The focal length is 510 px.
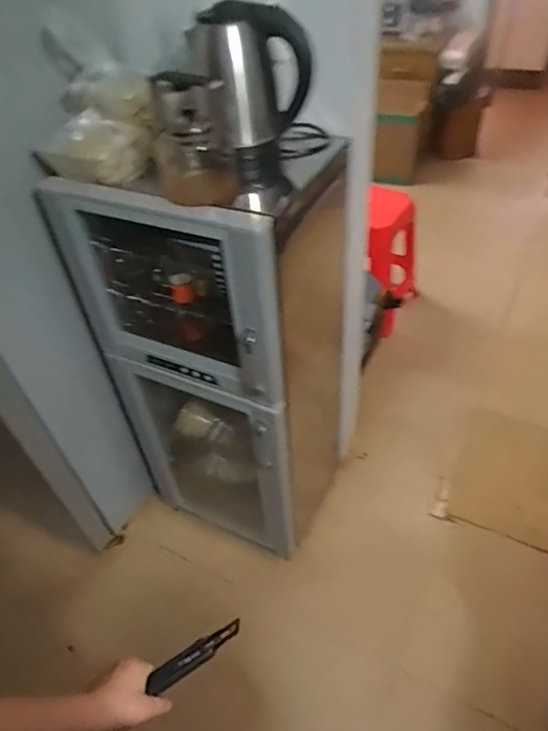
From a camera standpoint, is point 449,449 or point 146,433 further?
point 449,449

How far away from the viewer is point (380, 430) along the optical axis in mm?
2064

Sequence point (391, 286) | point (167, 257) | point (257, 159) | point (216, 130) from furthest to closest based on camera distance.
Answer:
point (391, 286), point (167, 257), point (257, 159), point (216, 130)

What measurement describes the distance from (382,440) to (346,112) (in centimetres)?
133.8

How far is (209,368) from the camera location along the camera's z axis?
3.534 ft

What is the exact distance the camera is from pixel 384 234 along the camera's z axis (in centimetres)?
205.7

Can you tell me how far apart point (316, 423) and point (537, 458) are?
33.85 inches

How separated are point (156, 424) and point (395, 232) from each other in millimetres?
1251

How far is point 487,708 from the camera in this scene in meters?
1.261

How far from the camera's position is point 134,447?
1.620m

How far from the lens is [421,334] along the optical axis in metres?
2.238

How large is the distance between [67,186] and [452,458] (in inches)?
63.09

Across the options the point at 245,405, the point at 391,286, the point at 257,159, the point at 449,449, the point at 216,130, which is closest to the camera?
the point at 216,130

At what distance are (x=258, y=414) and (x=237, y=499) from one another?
0.520 m

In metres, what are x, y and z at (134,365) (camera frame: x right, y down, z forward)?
(-0.337, 0.001, 1.240)

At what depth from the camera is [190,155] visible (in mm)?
867

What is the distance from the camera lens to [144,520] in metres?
1.735

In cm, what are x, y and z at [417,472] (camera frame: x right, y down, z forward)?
(54.0, 40.2, 192.9)

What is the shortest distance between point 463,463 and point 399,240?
36.38 inches

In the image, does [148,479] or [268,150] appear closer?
[268,150]

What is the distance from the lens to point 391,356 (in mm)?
2221

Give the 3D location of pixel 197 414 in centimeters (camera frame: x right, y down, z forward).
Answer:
(-21.9, 14.2, 147.7)

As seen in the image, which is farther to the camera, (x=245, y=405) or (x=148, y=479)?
(x=148, y=479)
